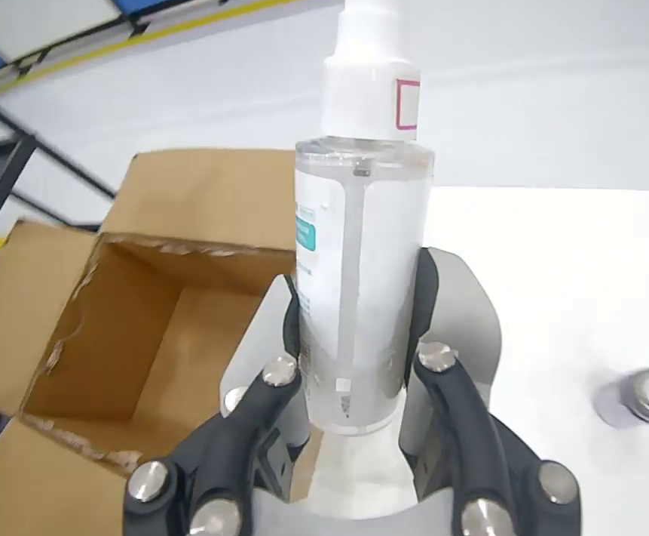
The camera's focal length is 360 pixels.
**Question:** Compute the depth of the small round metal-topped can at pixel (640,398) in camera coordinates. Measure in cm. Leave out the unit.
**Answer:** 25.9

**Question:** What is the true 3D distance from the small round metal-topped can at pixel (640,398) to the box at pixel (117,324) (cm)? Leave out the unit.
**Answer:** 58.6

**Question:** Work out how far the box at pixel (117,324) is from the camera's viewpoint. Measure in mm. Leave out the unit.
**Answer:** 517

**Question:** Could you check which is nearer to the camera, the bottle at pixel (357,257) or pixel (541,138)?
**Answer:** bottle at pixel (357,257)

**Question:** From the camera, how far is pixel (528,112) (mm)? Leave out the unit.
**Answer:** 1197

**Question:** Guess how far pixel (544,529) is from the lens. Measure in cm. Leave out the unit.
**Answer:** 5.7

